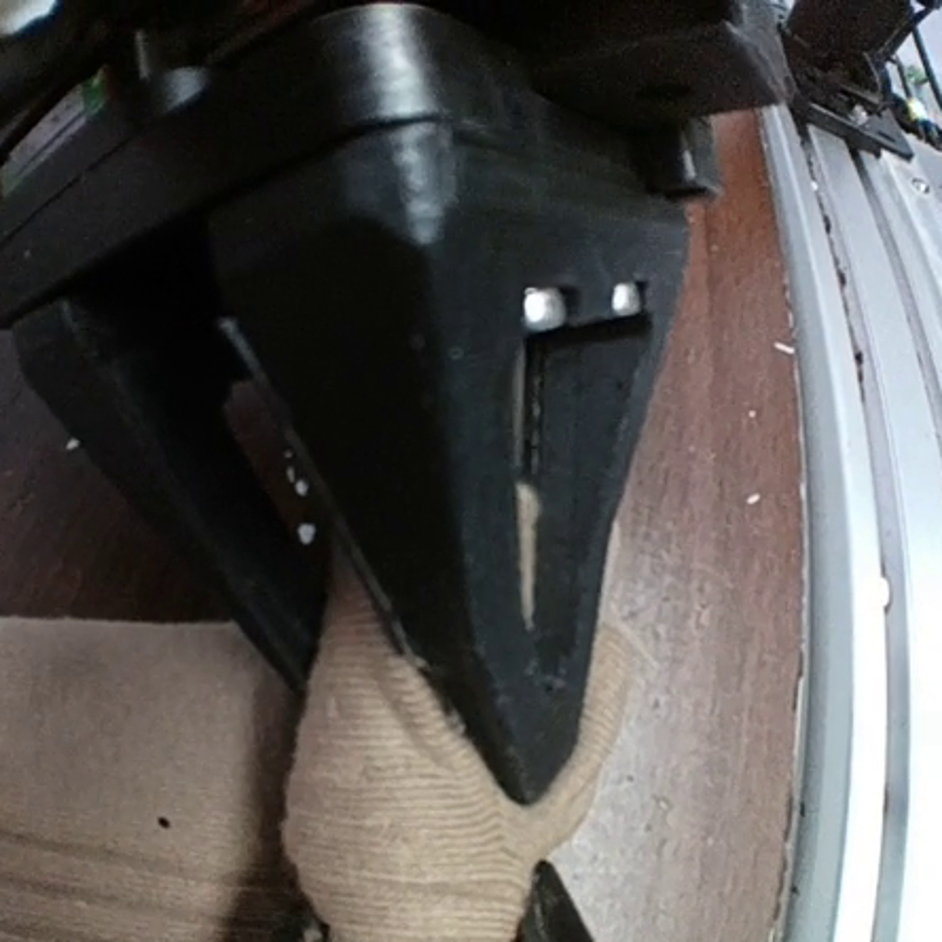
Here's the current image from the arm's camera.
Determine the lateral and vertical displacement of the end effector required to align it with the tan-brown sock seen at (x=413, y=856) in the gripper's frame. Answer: left by 2 mm / up by 23 mm
